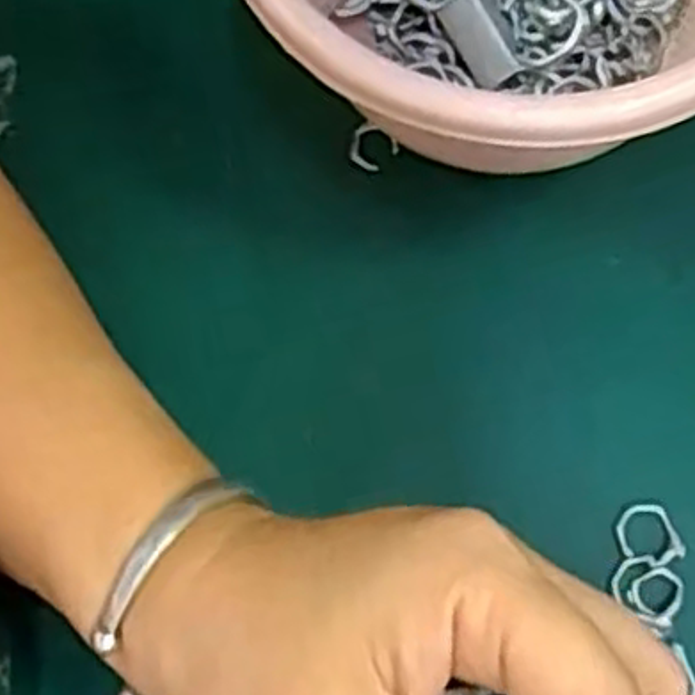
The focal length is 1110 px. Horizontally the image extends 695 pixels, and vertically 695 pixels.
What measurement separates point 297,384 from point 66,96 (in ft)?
0.385

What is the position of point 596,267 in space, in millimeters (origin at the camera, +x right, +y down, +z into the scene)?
(72, -23, 320)

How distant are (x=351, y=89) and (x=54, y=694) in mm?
174

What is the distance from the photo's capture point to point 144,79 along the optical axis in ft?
1.153

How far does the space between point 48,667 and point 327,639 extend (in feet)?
0.394

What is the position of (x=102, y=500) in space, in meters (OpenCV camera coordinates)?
(-0.052, 0.032, 0.241)

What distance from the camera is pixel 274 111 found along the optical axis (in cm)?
34.4

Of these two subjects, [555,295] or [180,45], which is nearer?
[555,295]

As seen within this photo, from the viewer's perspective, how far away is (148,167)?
0.342 metres

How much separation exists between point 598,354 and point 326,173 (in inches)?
3.83

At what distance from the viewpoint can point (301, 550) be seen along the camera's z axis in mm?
223

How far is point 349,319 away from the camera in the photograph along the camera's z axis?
32.5 cm

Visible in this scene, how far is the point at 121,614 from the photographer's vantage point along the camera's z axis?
232mm

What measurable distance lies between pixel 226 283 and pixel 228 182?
32 mm

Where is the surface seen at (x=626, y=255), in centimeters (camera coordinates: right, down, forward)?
(8.1, -2.7, 32.0)

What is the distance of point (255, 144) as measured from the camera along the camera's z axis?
0.342 metres

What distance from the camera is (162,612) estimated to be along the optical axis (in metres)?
0.224

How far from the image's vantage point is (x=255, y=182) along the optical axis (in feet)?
1.109

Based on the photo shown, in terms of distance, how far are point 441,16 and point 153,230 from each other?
0.347ft
